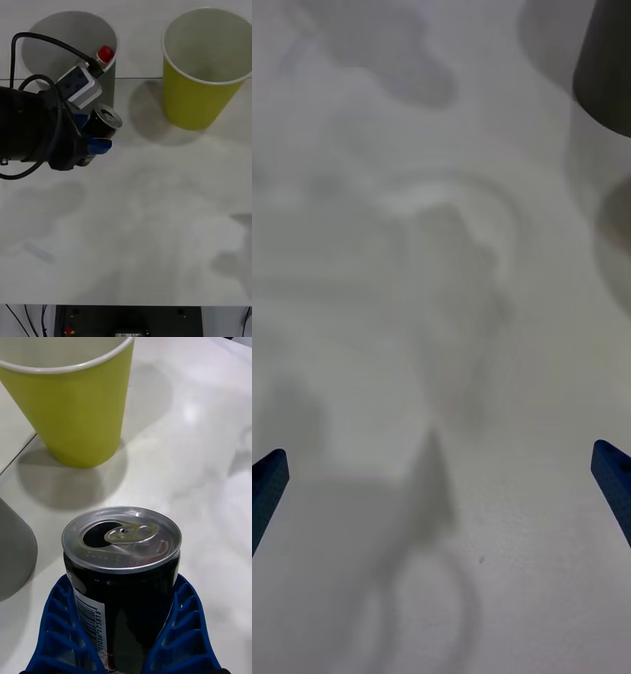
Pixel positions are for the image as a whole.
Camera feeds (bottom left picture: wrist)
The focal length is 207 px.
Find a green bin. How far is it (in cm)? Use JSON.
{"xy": [71, 397], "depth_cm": 24.5}
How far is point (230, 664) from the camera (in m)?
0.31
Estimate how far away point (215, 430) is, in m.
0.47
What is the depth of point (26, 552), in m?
0.31
